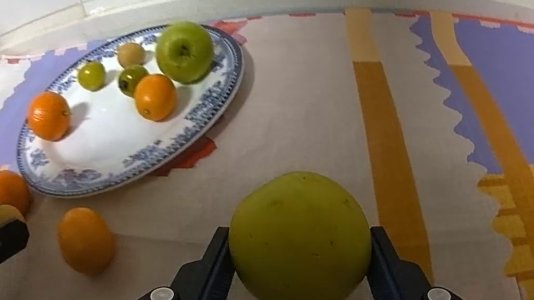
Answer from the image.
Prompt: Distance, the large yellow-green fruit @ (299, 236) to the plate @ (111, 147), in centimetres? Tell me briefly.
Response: Around 18 cm, point to point.

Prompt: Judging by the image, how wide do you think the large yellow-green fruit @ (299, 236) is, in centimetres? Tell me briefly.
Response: Looks like 4 cm.

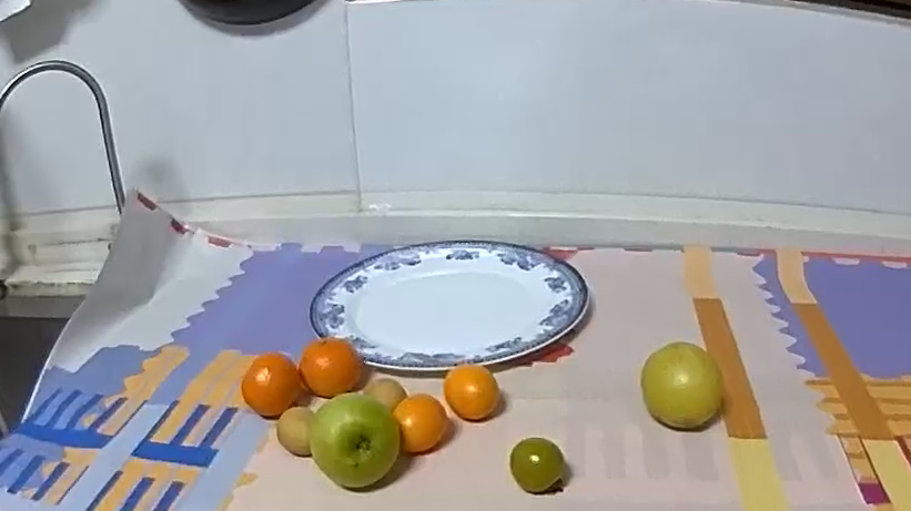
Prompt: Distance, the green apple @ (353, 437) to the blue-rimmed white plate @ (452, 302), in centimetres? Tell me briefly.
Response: Around 23 cm, point to point.

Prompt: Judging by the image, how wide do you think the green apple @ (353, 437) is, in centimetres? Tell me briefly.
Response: Looks like 5 cm.

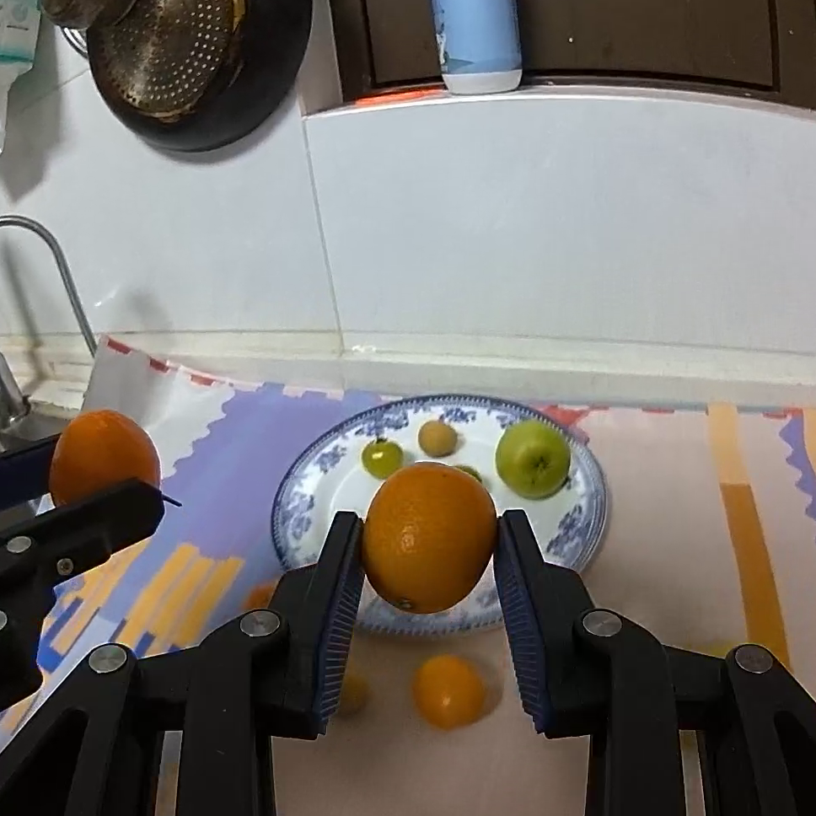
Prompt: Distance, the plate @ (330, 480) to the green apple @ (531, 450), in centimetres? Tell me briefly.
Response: Around 14 cm, point to point.

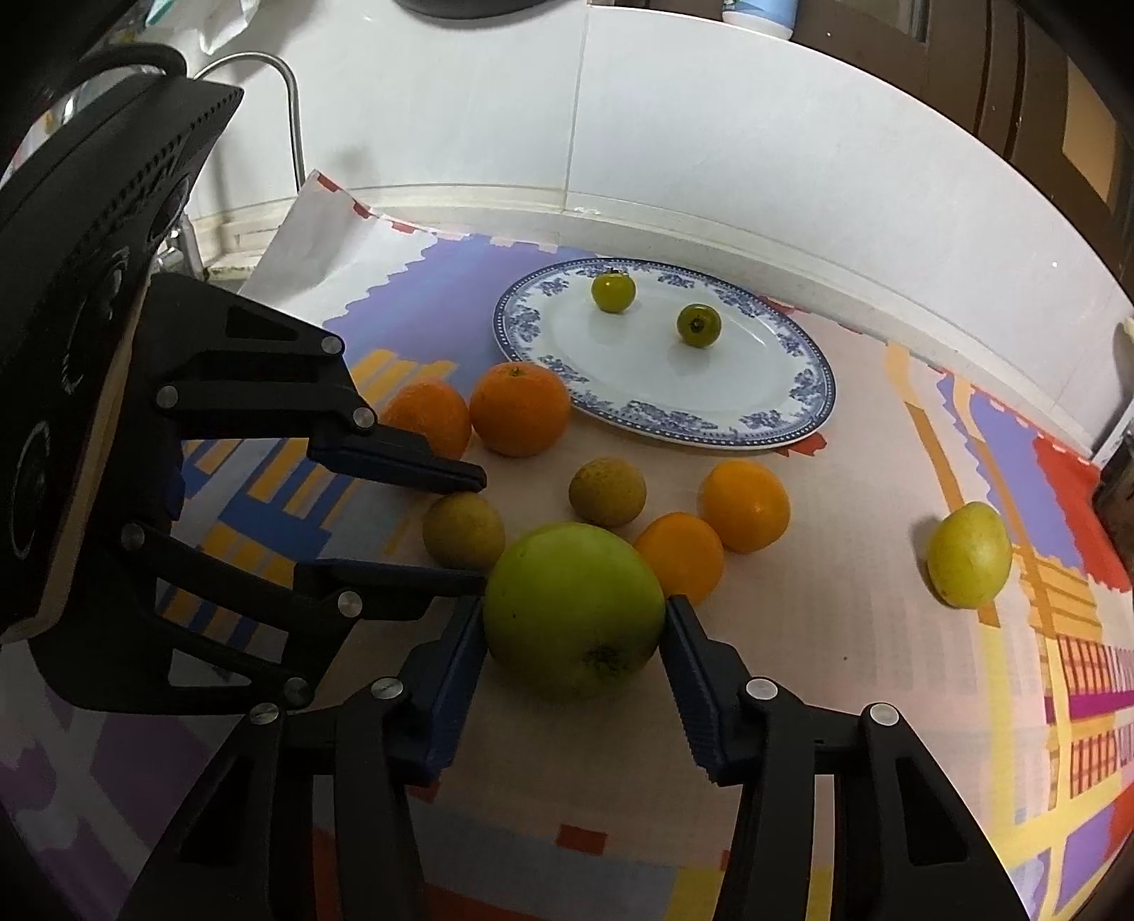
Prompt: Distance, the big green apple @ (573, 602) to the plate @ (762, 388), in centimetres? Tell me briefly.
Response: Around 20 cm, point to point.

